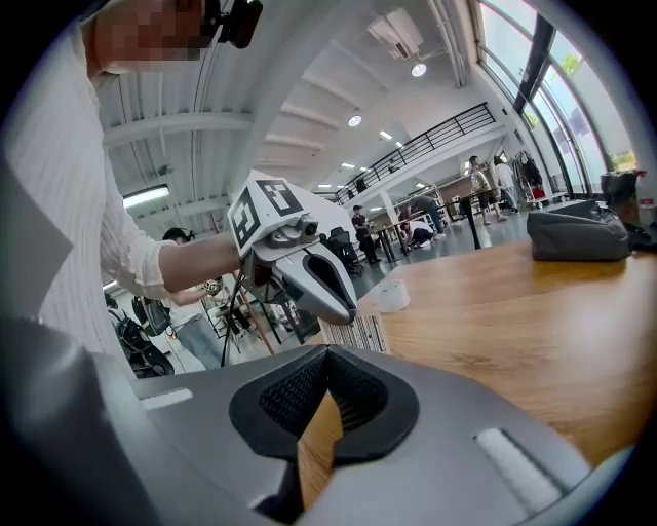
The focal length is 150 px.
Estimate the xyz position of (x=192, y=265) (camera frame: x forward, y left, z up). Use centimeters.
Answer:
(20.4, 22.1, 0.0)

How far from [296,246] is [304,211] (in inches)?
1.88

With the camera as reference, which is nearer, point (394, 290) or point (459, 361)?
point (459, 361)

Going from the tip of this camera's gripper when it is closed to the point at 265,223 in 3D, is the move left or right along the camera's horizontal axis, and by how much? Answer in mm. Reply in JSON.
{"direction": "left", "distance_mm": 53}

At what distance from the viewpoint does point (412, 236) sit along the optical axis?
3336 millimetres

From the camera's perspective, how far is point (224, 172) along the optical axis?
2.018 m

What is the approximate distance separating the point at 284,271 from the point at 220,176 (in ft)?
9.838

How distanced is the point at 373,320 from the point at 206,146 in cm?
256.3

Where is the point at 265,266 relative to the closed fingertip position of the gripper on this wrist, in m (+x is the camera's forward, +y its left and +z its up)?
(0.071, 0.069, 0.052)

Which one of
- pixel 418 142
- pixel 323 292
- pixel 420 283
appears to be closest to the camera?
pixel 323 292

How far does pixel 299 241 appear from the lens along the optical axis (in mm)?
192

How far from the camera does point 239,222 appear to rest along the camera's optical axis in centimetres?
16.0

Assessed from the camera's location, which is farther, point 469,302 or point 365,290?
point 365,290

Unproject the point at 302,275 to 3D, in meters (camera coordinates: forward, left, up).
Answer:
(0.168, 0.030, -0.011)

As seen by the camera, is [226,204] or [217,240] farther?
[226,204]

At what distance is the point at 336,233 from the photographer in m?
3.559

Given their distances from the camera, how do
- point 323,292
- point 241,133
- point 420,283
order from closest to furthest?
point 323,292
point 420,283
point 241,133

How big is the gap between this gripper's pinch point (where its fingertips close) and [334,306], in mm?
58

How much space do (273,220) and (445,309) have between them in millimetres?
403

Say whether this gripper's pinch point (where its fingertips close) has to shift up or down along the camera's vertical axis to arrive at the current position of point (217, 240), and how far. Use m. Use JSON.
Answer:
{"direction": "up", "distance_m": 0.094}

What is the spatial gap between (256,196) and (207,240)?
0.489 ft

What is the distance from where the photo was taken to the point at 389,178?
4.725 m

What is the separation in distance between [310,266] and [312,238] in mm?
38

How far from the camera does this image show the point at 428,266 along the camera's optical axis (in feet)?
2.150

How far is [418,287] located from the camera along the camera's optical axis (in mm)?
503

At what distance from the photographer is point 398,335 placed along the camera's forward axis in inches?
12.29

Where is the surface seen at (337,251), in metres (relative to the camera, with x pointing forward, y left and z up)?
(3.403, -0.176, 0.320)
